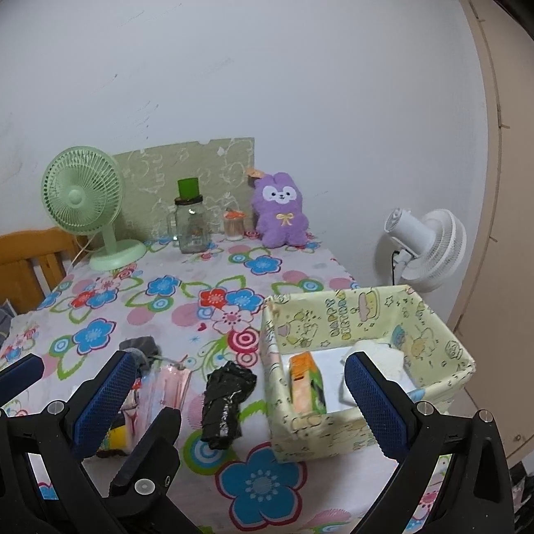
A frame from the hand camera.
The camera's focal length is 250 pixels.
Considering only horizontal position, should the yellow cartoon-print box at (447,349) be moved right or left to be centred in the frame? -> Left
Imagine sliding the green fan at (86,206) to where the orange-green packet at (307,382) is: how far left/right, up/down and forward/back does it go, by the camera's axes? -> 40.6 cm to the right / 26.2 cm down / 26.0 cm back
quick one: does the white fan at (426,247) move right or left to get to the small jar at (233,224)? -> Left
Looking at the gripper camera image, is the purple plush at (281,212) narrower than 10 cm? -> No
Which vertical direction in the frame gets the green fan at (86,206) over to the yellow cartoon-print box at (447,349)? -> Down
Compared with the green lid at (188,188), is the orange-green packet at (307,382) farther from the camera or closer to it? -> Closer
